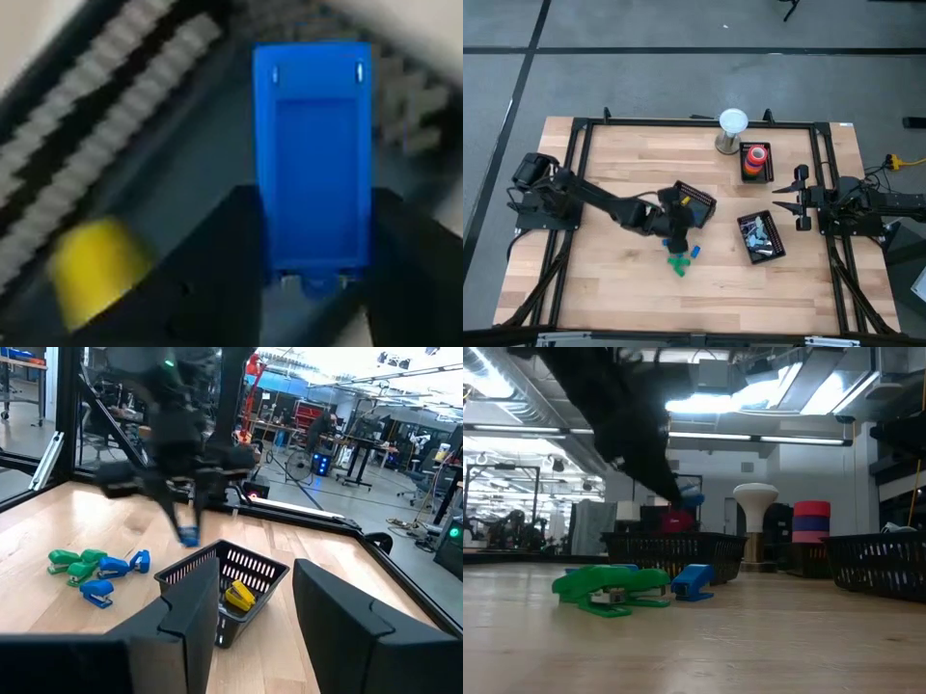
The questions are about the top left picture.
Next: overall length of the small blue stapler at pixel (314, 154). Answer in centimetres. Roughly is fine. That's around 4 cm.
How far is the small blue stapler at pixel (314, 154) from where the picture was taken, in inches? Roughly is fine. 4 in, roughly.
